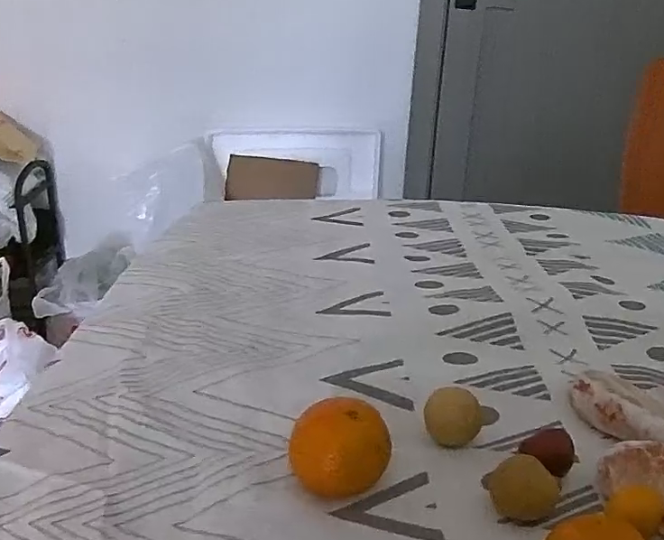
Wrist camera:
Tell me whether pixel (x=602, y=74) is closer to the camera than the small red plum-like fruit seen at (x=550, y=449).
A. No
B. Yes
A.
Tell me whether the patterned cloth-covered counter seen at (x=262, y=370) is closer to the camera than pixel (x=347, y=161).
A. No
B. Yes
B.
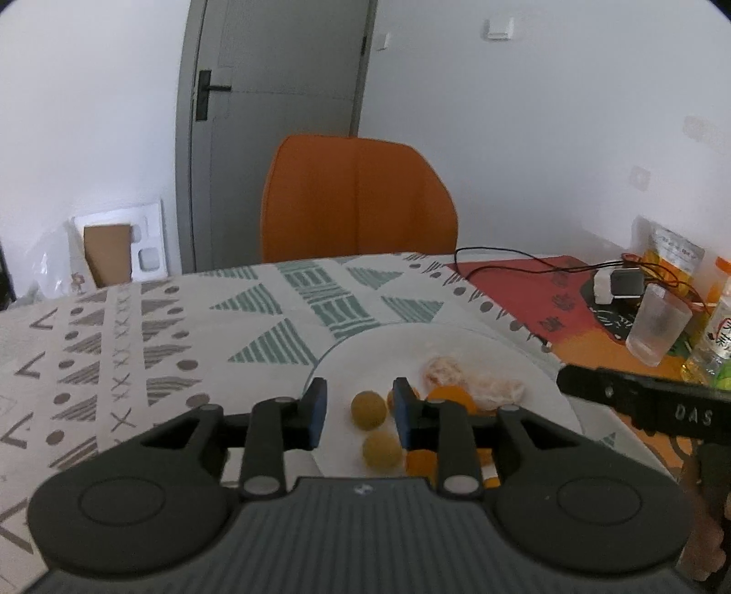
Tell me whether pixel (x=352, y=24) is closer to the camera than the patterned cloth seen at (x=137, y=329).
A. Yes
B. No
B.
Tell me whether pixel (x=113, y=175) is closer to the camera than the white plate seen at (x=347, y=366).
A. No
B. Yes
A.
